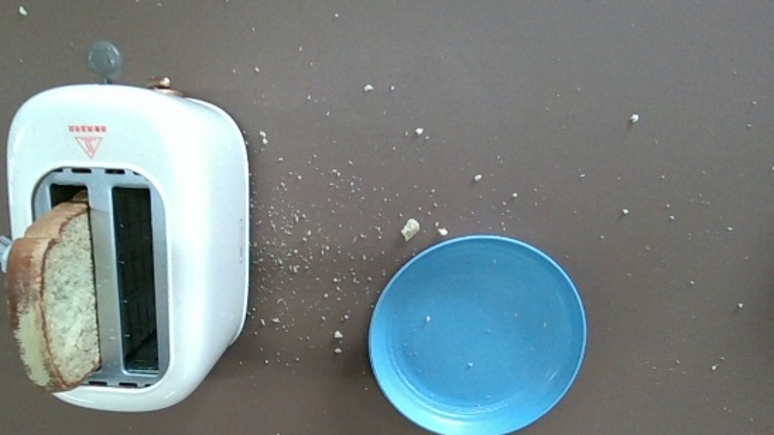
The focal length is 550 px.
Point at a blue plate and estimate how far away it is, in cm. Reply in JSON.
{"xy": [478, 331], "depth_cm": 51.8}
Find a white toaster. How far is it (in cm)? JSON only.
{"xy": [157, 157], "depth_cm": 33.6}
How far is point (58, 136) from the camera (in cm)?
33.4
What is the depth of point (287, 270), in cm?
51.7
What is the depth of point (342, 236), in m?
0.506
